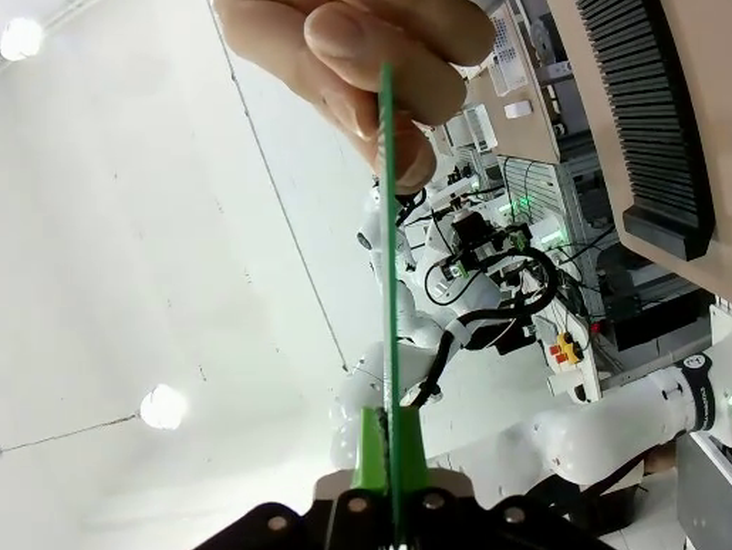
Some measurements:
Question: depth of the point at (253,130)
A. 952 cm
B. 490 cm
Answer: B

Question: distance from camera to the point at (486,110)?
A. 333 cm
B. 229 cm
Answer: B

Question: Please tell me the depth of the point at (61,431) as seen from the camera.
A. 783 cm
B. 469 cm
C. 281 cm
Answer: B

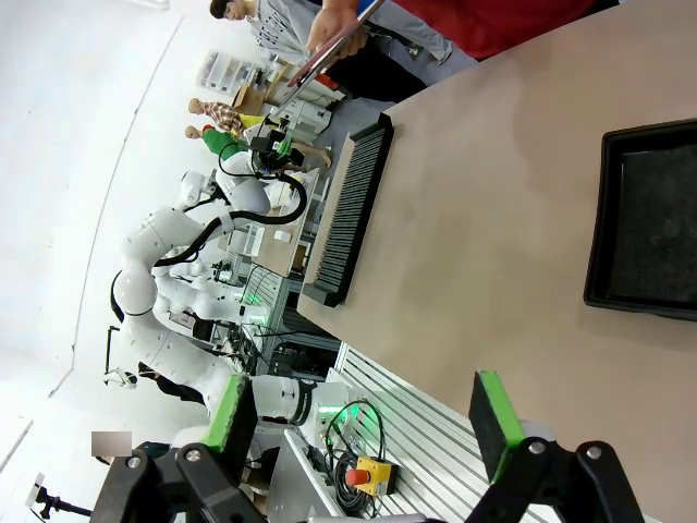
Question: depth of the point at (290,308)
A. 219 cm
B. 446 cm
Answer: A

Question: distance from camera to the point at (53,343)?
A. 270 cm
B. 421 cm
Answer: B

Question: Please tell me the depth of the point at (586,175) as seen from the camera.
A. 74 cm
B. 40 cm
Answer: B

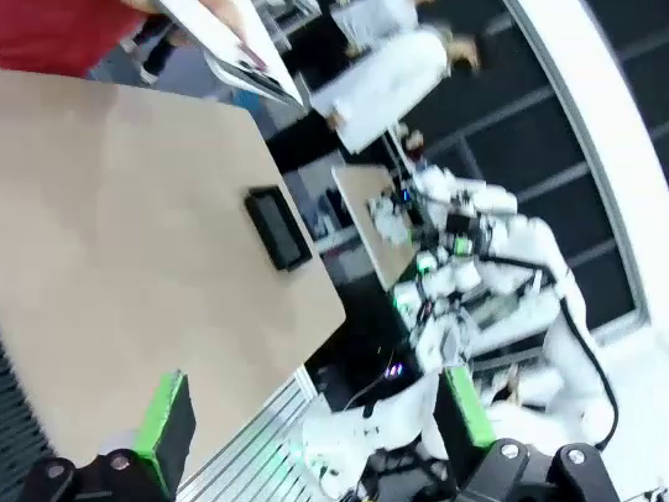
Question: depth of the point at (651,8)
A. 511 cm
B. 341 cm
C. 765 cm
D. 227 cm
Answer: B

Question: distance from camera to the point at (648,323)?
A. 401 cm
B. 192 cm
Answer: A

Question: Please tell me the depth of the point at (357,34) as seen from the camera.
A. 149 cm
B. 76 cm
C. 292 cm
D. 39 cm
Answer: C

